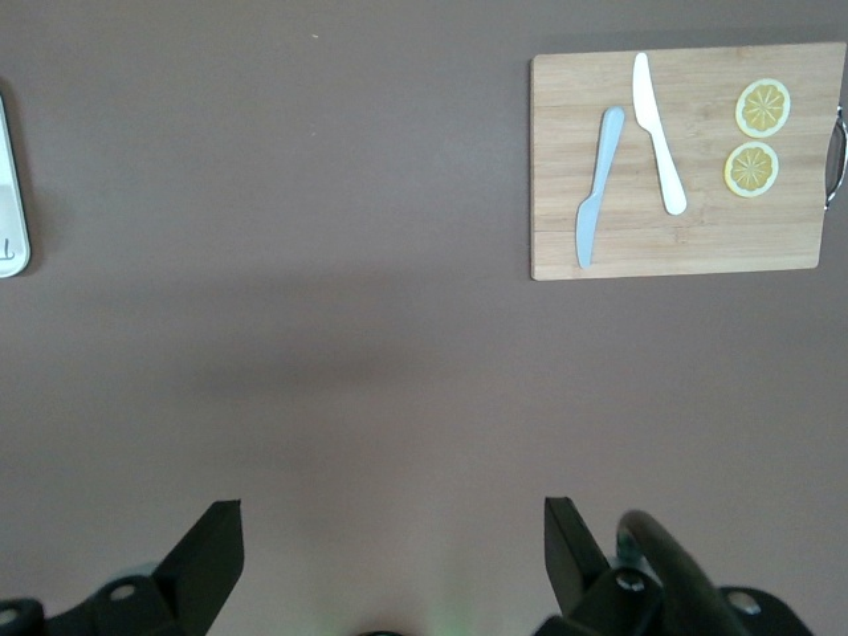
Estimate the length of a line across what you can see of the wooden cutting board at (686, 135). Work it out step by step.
Actual span ≈ 24.2 cm
Edges: (683, 50), (693, 274)
Span in pixels = sqrt((693 - 683)^2 + (274 - 50)^2) = 224 px
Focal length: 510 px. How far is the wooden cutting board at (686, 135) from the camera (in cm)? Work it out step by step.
Depth = focal length * actual span / span in pixels = 510 * 24.2 / 224 = 55.1 cm
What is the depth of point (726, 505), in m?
0.665
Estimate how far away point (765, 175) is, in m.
0.568
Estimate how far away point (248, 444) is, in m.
0.636
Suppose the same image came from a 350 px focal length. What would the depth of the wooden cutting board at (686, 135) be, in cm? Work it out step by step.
Depth = focal length * actual span / span in pixels = 350 * 24.2 / 224 = 37.8 cm
